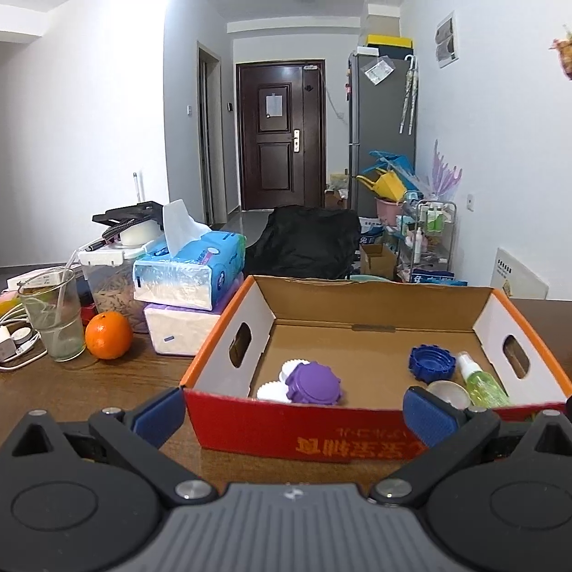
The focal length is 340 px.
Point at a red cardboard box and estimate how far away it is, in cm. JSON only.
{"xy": [354, 327], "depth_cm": 45.0}
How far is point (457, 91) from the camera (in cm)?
157.6
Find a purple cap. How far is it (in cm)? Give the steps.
Location: (313, 383)
Opposite edges: (286, 383), (340, 383)
Size in the image = 340 − 286 = 54 px
True size ≈ 5.1 cm
Distance from the camera = focal length × true size ÷ size in the image = 340 × 5.1 ÷ 54 = 32.1 cm
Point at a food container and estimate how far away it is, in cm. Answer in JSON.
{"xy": [109, 265], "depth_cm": 39.6}
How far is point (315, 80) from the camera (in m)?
3.79
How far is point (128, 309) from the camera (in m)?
0.43
